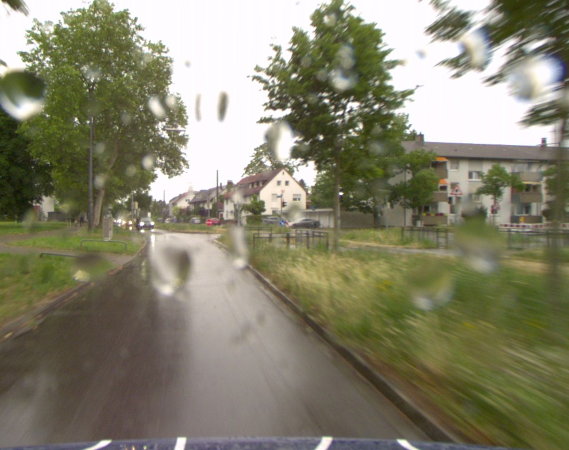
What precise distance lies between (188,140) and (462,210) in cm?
3617

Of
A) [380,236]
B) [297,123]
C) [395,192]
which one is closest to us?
[297,123]

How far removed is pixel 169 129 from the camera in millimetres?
33077

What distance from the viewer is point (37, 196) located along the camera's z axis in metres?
35.1

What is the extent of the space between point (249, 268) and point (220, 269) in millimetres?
1123

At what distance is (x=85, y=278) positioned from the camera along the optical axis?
30.8ft

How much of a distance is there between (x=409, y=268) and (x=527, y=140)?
435cm

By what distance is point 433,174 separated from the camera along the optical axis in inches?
1888

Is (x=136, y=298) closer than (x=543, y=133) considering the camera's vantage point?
No

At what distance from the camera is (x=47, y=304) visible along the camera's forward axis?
7178 millimetres

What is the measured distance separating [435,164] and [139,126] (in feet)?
126

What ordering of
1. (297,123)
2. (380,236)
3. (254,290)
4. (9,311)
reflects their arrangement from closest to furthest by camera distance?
(9,311) < (254,290) < (297,123) < (380,236)

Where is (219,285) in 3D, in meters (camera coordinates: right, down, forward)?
(-1.67, 1.48, 10.41)

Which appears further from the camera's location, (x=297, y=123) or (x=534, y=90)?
(x=297, y=123)

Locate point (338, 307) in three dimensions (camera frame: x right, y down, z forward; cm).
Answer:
(66, 117, 649)

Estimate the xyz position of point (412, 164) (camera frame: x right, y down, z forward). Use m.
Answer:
(12.72, -6.42, 50.60)

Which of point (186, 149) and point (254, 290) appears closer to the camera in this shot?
point (254, 290)

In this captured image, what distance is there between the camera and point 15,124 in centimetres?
3094

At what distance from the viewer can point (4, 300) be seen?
697 cm

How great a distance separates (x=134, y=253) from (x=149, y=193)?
2319 inches

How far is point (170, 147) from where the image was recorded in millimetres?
40024

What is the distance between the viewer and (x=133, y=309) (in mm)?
7557

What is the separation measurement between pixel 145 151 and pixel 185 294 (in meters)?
31.9
